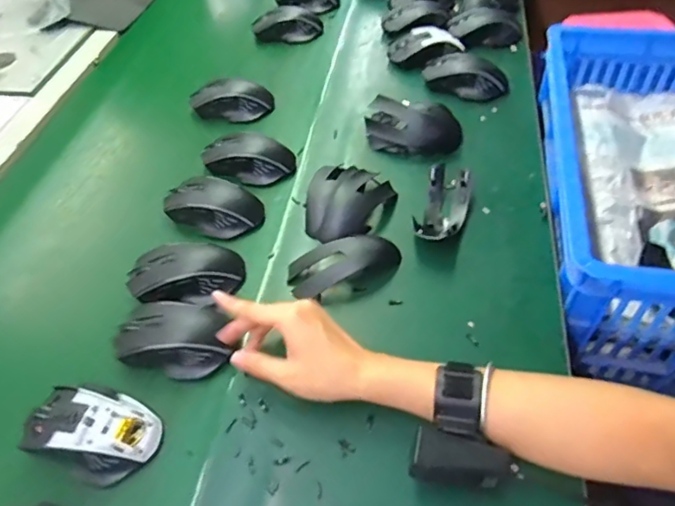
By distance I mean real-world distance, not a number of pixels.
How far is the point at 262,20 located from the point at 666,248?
696 millimetres

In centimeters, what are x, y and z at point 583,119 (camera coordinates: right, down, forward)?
(35.3, -19.2, 76.1)

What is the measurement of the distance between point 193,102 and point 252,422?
0.48 meters

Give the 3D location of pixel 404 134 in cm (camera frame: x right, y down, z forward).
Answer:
(8.3, -14.6, 65.6)

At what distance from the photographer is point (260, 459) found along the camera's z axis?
0.44m

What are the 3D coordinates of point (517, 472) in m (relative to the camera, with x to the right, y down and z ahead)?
(0.142, 0.173, 0.420)

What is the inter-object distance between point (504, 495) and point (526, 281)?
219 mm

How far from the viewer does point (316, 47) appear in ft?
2.98

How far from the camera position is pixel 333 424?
451 mm

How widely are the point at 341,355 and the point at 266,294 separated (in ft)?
0.47

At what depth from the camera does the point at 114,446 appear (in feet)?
1.42

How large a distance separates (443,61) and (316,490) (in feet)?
1.97

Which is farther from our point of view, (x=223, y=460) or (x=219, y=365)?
(x=219, y=365)

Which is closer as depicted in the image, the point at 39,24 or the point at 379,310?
the point at 379,310

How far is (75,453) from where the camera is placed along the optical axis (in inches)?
16.74

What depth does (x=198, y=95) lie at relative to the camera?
0.75 m

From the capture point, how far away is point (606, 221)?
26.07 inches

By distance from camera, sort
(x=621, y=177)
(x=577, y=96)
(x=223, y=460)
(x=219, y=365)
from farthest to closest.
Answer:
1. (x=577, y=96)
2. (x=621, y=177)
3. (x=219, y=365)
4. (x=223, y=460)

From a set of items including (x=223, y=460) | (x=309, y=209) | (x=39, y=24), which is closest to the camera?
(x=223, y=460)

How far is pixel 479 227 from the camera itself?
0.59 m

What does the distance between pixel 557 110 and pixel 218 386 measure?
50.5cm

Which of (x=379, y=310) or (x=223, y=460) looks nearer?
(x=223, y=460)

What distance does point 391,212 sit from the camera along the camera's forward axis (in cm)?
61.1
